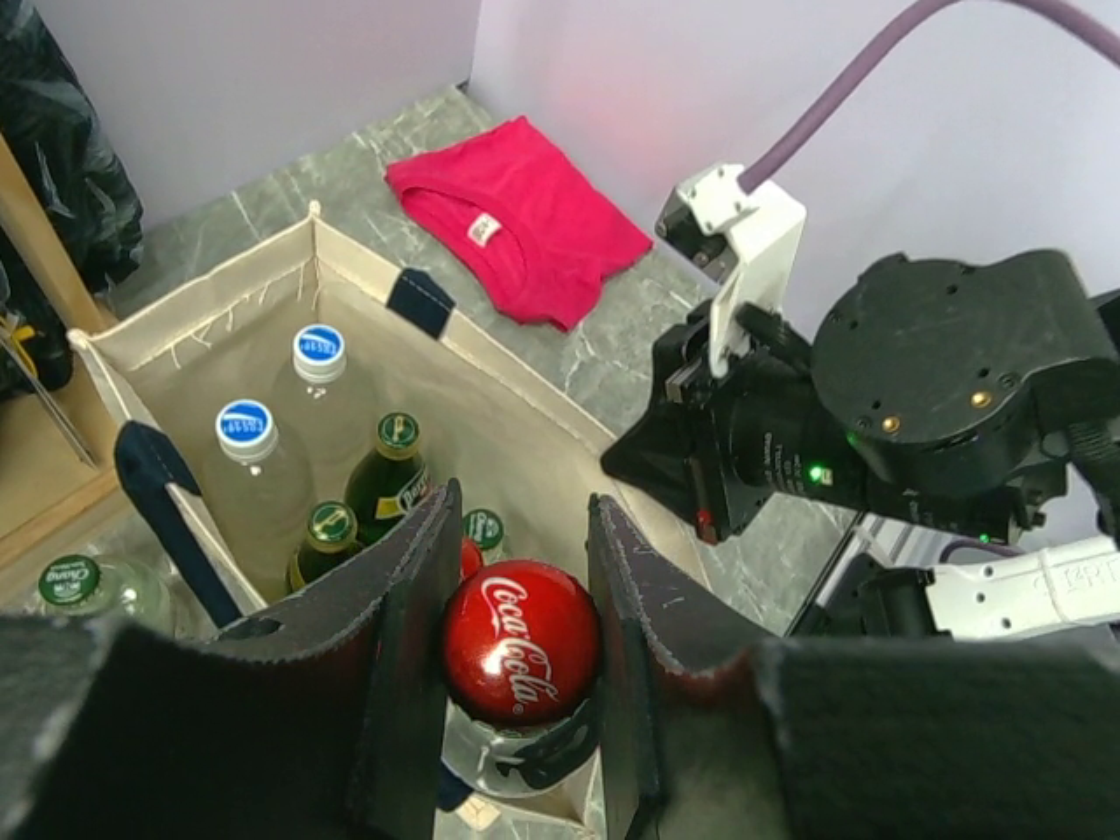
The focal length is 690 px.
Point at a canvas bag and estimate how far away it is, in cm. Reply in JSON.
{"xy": [499, 429], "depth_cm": 44.3}
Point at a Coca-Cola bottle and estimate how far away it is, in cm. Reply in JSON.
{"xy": [522, 620], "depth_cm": 10.6}
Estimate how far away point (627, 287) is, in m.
0.787
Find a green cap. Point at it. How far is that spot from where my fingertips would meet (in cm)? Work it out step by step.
Where the fingertips would meet: pixel (530, 506), depth ≈ 14.9 cm
Green cap: pixel (67, 581), depth ≈ 35.6 cm
Forward = object depth - fingertip depth = 35.6 - 14.9 = 20.7 cm
Right of the fingertips ≈ -25.2 cm
Down from the fingertips ≈ 6.5 cm
Total distance = sqrt(forward^2 + right^2 + down^2) = sqrt(20.7^2 + (-25.2)^2 + 6.5^2) = 33.3 cm
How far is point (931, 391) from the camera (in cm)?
18.3
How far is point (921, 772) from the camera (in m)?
0.030
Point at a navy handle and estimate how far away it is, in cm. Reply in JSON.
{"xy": [149, 462], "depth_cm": 30.4}
